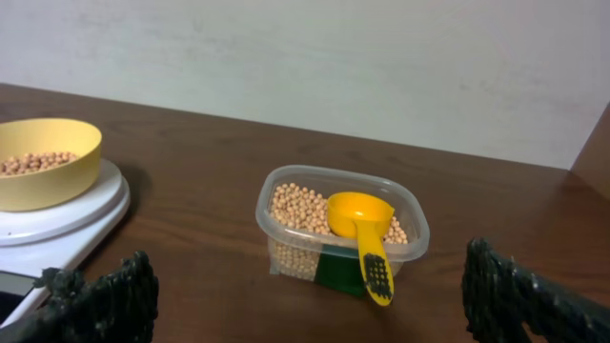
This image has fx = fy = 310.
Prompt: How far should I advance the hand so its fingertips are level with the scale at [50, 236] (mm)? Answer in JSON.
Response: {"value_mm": 145}

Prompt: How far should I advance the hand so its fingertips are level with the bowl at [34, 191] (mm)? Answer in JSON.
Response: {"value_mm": 155}

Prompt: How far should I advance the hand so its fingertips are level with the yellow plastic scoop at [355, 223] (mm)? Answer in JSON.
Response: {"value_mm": 160}

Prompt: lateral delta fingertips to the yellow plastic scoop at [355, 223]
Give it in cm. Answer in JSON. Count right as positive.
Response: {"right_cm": 4.6}

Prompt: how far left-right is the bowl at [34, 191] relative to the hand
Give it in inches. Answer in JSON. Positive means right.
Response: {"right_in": -8.9}

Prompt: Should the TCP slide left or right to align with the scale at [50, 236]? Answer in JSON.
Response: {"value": "left"}

